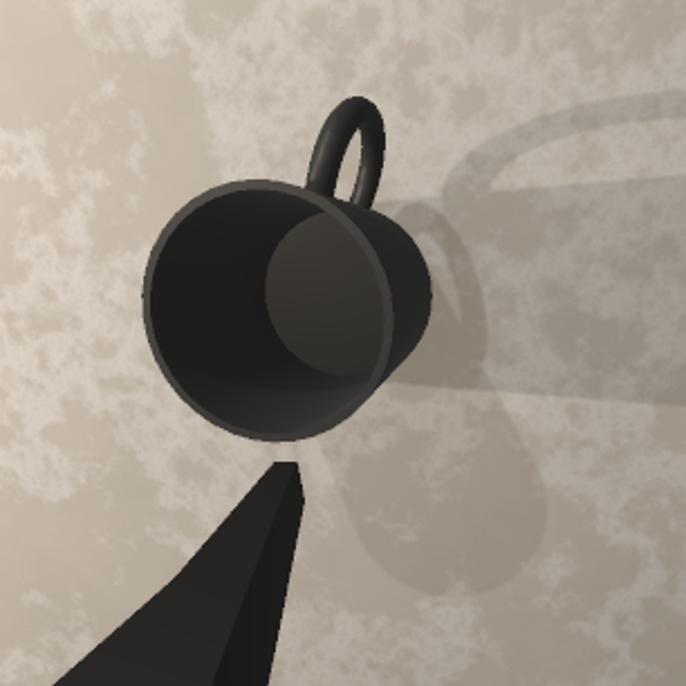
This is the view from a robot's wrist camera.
the depth at pixel column 353, row 375?
(A) 282 mm
(B) 576 mm
Answer:
A
What is the distance between the camera and the mug @ column 288, row 294?
(A) 124 mm
(B) 285 mm
(C) 188 mm
Answer:
B
Quick check: how far is pixel column 651, row 249 from pixel column 536, row 110?
(A) 80 mm
(B) 41 mm
(C) 21 mm
Answer:
A
Please determine how far apart the mug @ column 288, row 294 and pixel column 438, row 406 are.
(A) 185 mm
(B) 93 mm
Answer:
B
At what distance from the camera does pixel column 651, row 249 appear?
(A) 1011 mm
(B) 488 mm
(C) 236 mm
(D) 114 mm
Answer:
C
